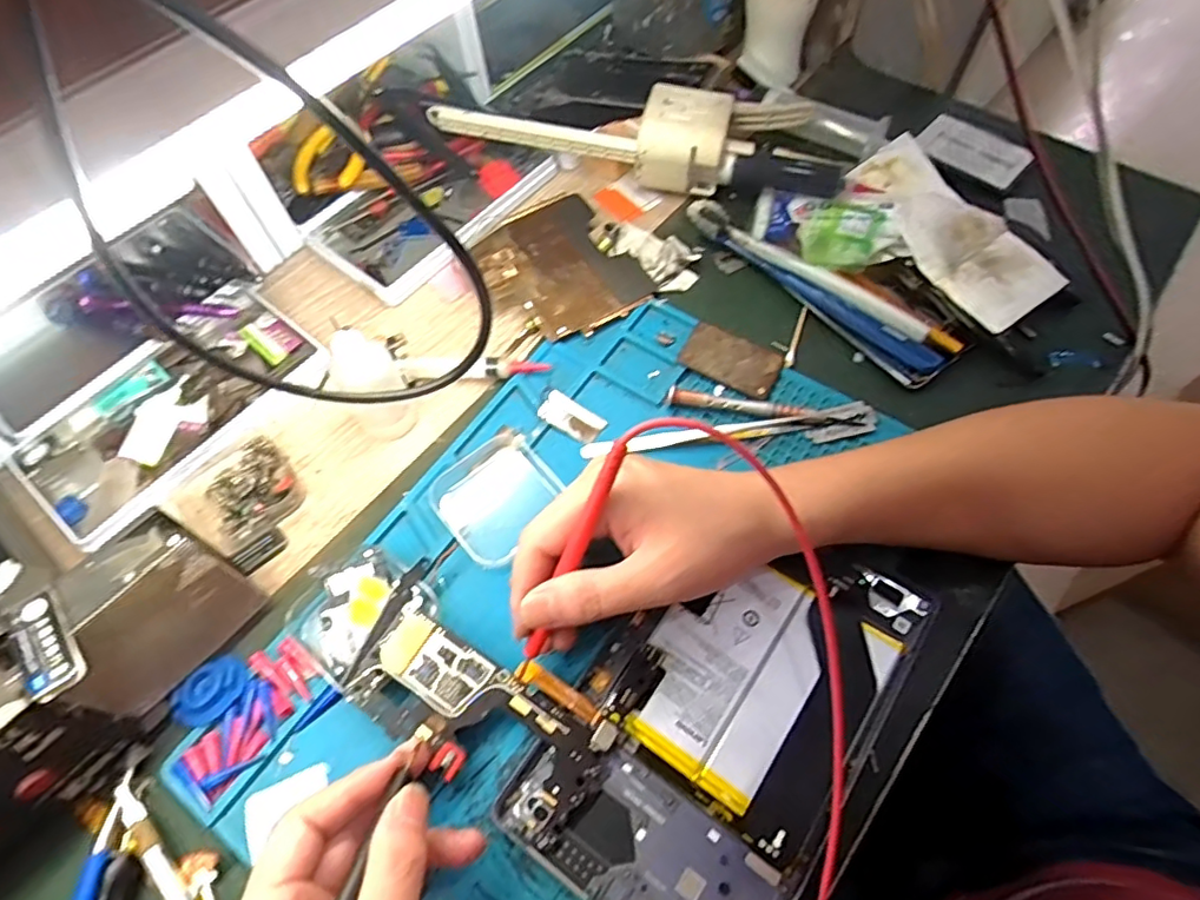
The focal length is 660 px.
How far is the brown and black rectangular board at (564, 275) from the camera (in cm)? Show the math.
Edges: (516, 216), (599, 328)
Actual span ≈ 9.7 cm
Apparent span = √((599 − 516)² + (328 − 216)²) = 139 px
Distance from the camera = focal length × actual span / apparent span = 660 × 9.7 / 139 = 46.1 cm
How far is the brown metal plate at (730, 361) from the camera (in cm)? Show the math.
Edges: (687, 339), (777, 379)
Actual span ≈ 6.2 cm
Apparent span = √((777 − 687)² + (379 − 339)²) = 98 px
Distance from the camera = focal length × actual span / apparent span = 660 × 6.2 / 98 = 41.8 cm
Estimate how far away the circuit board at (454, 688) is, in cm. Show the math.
Edges: (397, 617), (593, 750)
Actual span ≈ 11.3 cm
Apparent span = √((593 − 397)² + (750 − 617)²) = 237 px
Distance from the camera = focal length × actual span / apparent span = 660 × 11.3 / 237 = 31.5 cm
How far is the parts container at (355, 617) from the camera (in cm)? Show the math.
Edges: (309, 653), (429, 560)
Actual span ≈ 7.9 cm
Apparent span = √((429 − 309)² + (653 − 560)²) = 152 px
Distance from the camera = focal length × actual span / apparent span = 660 × 7.9 / 152 = 34.3 cm
